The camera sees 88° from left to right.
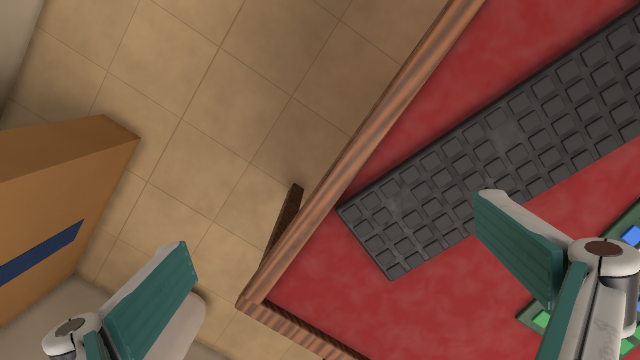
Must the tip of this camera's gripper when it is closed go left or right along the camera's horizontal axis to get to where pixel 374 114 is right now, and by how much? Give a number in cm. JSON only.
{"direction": "right", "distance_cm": 9.3}

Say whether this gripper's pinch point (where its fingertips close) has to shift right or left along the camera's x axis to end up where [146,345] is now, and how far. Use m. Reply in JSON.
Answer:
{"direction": "left", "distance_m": 0.072}

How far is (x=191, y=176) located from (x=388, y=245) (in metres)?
1.052

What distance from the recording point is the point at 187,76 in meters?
1.321

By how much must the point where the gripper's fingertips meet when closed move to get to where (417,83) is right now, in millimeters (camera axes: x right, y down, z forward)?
(164, -195, 405)

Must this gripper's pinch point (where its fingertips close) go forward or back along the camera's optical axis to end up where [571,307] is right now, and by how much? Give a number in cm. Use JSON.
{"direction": "back", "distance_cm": 8.8}

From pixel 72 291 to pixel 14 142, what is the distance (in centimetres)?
89.8

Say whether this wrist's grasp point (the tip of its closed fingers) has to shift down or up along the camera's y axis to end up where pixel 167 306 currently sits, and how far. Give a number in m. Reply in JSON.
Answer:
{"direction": "down", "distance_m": 0.027}

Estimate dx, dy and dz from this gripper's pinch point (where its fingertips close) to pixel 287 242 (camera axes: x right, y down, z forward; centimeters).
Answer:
(-6.9, 9.6, 50.3)

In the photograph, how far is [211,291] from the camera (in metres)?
1.612

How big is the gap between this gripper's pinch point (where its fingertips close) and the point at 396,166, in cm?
48.0

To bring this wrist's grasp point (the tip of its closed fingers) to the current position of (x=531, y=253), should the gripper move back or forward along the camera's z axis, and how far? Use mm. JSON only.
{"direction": "back", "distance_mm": 54}

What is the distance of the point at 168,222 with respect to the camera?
151.2 centimetres

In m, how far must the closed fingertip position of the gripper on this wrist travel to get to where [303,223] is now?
0.494

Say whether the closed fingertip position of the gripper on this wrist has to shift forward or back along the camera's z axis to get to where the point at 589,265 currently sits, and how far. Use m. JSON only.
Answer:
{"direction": "back", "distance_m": 0.074}

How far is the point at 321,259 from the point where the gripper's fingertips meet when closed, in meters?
0.551

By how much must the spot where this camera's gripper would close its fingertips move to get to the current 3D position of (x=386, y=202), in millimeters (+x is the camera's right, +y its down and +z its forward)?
(122, 13, 465)

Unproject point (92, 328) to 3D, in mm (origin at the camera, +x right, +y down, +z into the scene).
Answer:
(-77, 50, 113)

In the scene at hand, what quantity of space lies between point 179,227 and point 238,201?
308 mm

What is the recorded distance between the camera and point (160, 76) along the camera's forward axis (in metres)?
1.324
